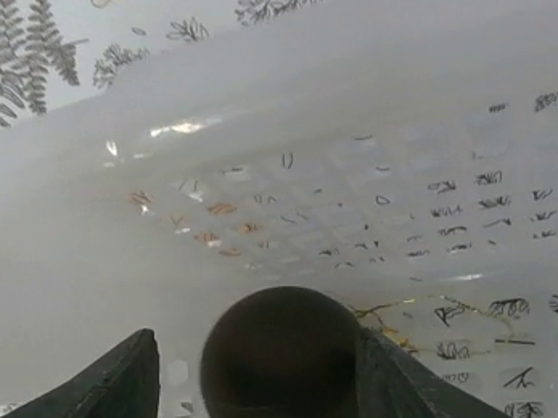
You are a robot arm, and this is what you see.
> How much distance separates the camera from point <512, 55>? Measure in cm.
About 8.9 centimeters from the camera.
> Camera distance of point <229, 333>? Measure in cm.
Somewhere near 14.9 centimeters.
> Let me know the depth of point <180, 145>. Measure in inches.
About 4.0 inches from the camera.
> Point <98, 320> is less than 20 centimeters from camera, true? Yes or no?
Yes.
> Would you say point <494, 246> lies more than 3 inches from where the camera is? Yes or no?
Yes.
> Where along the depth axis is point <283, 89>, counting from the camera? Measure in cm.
Its depth is about 9.6 centimeters.
